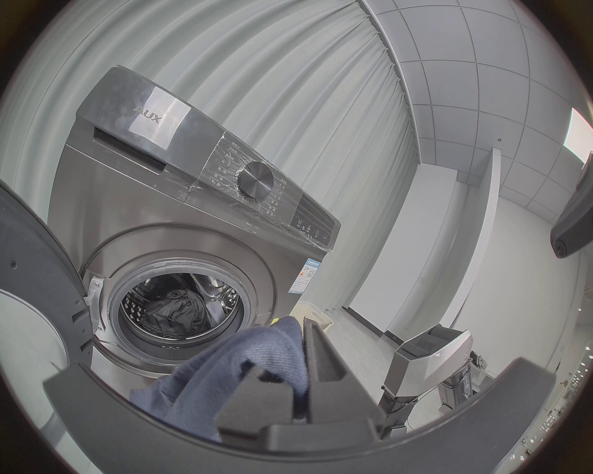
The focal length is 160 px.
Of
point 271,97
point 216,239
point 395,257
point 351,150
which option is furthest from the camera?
point 395,257

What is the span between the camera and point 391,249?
7.540 feet

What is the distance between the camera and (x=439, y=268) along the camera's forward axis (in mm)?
1937

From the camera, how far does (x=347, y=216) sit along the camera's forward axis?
141.6 cm

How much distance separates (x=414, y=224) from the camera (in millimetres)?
2199

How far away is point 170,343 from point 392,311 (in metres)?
2.636

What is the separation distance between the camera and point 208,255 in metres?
0.263

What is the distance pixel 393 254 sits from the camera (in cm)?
226.8

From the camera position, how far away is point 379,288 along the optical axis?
2240 millimetres

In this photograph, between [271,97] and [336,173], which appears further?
[336,173]

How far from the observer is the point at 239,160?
0.226 metres

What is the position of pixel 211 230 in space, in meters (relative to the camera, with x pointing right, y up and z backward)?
(-0.140, 0.009, -0.244)

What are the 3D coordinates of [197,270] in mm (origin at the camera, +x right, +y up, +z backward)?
(-174, -60, -250)

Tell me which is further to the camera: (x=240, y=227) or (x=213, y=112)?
(x=213, y=112)

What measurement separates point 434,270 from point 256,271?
278.7 cm

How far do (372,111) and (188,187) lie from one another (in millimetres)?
1636

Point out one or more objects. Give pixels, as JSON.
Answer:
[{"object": "white tiled ceiling", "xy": [482, 93]}]

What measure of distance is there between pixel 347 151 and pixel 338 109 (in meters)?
0.315
